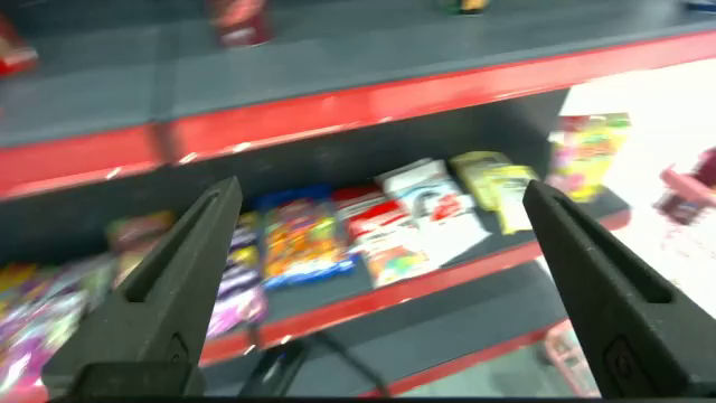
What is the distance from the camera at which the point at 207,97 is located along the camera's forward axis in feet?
1.169

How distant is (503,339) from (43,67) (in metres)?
1.046

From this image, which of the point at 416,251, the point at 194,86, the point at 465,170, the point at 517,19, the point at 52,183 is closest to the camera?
the point at 52,183

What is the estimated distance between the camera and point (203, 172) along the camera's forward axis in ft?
2.318

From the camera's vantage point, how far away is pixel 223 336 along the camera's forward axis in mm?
586

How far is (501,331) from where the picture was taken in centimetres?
96.0

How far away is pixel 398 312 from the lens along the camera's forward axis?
1.003 m

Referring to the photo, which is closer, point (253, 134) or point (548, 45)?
point (253, 134)

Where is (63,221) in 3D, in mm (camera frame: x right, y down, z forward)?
(-578, 20, 707)

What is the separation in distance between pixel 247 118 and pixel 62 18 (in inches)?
14.43

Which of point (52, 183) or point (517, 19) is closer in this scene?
point (52, 183)

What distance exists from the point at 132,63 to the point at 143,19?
0.422 feet

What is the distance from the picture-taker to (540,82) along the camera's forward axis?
1.355 feet

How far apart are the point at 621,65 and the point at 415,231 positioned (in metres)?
0.396

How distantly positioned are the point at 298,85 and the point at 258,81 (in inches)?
1.80

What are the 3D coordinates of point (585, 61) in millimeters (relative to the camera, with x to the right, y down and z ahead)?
(263, -173, 417)

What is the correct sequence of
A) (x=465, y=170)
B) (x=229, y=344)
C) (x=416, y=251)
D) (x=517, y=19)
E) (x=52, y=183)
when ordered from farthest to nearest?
(x=465, y=170), (x=416, y=251), (x=229, y=344), (x=517, y=19), (x=52, y=183)

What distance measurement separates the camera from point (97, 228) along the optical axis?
73.9 cm

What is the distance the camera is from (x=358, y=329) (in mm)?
975

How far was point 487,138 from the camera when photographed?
880 millimetres

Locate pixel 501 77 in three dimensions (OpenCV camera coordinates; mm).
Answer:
(158, -146, 398)

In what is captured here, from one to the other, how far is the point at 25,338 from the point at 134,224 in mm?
244

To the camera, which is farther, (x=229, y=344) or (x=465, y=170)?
(x=465, y=170)
